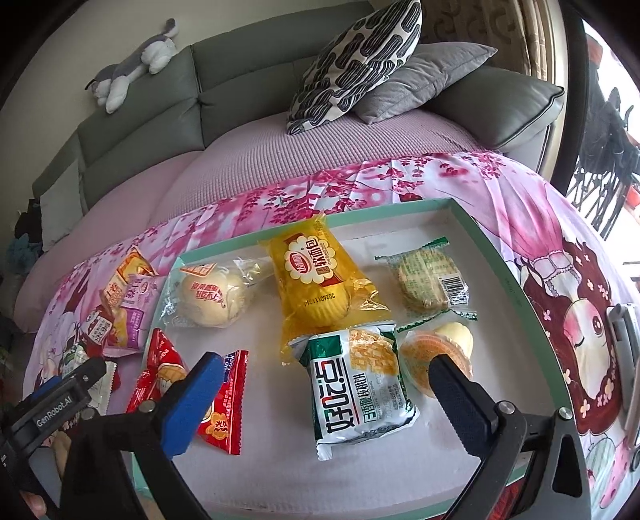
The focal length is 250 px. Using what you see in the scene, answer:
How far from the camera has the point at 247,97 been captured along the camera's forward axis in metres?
0.671

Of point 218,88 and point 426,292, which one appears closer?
point 426,292

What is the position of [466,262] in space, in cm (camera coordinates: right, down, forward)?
(12.4, -1.8, 18.9)

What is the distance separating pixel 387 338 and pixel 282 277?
0.269ft

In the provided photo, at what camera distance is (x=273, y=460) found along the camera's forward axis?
0.410 ft

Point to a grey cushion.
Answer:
(424, 76)

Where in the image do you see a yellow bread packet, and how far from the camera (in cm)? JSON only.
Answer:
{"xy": [320, 280], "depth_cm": 16.0}

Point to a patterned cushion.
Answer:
[352, 60]

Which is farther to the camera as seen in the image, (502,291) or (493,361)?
(502,291)

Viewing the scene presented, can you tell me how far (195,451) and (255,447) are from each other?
0.051 m

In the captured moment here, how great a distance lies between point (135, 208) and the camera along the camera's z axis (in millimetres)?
493

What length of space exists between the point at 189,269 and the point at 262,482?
0.162 meters

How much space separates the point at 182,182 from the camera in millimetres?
453

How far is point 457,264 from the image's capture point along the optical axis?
7.53 inches

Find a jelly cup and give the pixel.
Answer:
(436, 352)

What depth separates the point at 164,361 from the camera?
0.125m

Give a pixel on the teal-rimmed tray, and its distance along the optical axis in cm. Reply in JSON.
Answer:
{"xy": [494, 267], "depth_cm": 16.5}

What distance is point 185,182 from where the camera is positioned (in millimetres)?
447

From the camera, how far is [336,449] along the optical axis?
12.5 cm

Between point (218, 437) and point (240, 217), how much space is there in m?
0.258

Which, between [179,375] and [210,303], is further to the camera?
[210,303]

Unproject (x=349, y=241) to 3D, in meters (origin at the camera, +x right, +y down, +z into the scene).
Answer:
(0.023, -0.038, 0.229)

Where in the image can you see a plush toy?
(132, 68)
